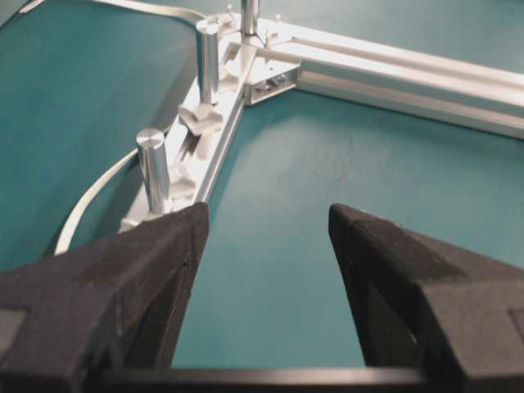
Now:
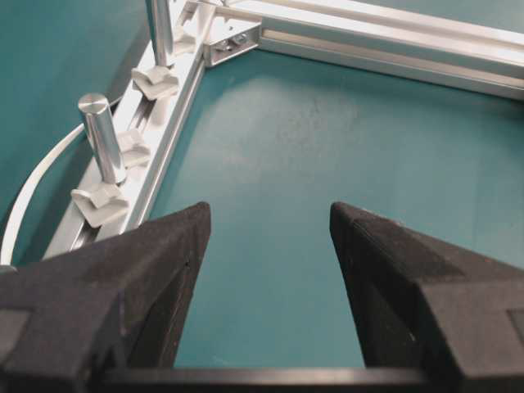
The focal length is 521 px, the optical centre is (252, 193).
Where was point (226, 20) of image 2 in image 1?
[266, 61]
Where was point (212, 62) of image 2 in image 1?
[252, 101]
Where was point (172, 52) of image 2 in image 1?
[217, 91]
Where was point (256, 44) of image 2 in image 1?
[294, 84]
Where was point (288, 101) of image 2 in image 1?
[324, 140]
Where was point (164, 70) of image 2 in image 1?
[209, 107]
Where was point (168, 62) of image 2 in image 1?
[212, 100]
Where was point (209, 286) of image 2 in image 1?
[248, 317]
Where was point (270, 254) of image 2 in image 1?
[308, 287]
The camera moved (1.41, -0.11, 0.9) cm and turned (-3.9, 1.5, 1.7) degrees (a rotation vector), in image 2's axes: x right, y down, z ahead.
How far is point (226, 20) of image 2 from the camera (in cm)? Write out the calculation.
Match in image 1: (266, 61)
Lens distortion: small
Without the rotation = (266, 61) rotated by (3.9, -1.5, -1.7) degrees = (248, 22)
Shift in x = 248 − 226 = 22 px
Pixels from centre = 248 − 252 = -4 px
Depth = (focal length × move right − pixels from centre × move ahead) / shift = (521 × 1.41 − (-4) × 0.9) / 22 = (734.61 − (-3.6)) / 22 = 738.21 / 22 = 33.6 cm
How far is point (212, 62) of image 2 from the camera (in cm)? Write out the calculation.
Match in image 1: (252, 101)
Lens distortion: small
Without the rotation = (252, 101) rotated by (3.9, -1.5, -1.7) degrees = (235, 64)
Shift in x = 235 − 212 = 23 px
Pixels from centre = 235 − 252 = -17 px
Depth = (focal length × move right − pixels from centre × move ahead) / shift = (521 × 1.41 − (-17) × 0.9) / 23 = (734.61 − (-15.3)) / 23 = 749.91 / 23 = 32.6 cm
